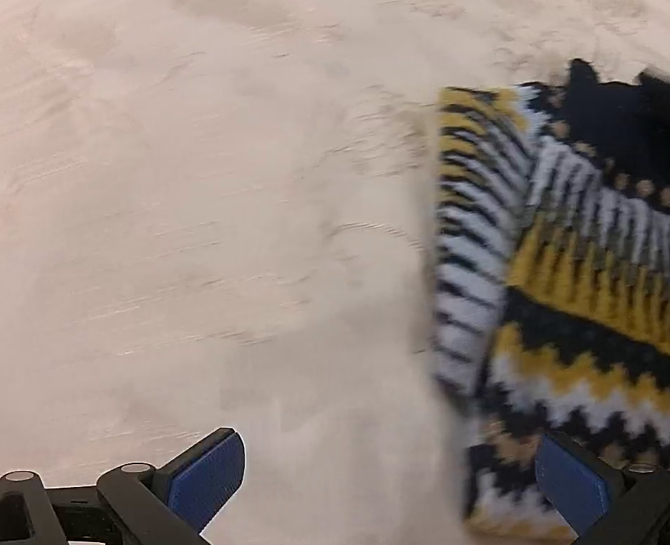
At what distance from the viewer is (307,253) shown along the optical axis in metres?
0.22

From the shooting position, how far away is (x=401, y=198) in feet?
0.77

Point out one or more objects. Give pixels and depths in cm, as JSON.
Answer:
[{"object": "small knitted sweater", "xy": [647, 296], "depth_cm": 23.2}, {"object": "cream bedspread", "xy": [112, 125], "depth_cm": 22.1}]

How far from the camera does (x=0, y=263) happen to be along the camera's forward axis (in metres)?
0.19

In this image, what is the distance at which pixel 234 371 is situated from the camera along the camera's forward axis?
19.9 cm

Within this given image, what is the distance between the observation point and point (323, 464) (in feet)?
0.63

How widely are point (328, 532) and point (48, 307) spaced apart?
14.0 cm

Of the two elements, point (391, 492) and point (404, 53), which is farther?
point (404, 53)

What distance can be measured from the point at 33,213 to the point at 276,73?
128 millimetres

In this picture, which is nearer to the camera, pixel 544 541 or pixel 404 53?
pixel 544 541

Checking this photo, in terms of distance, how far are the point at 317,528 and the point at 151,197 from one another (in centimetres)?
14.7

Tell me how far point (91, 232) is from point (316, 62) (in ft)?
0.43

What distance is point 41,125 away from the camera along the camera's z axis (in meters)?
0.21

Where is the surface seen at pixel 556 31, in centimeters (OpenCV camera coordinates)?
(13.6, -15.8, 29.9)

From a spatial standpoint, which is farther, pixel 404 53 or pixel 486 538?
pixel 404 53

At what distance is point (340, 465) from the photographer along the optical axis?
19.4cm

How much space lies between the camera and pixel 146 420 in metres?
0.19

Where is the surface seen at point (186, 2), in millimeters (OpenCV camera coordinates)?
(-82, -144, 254)
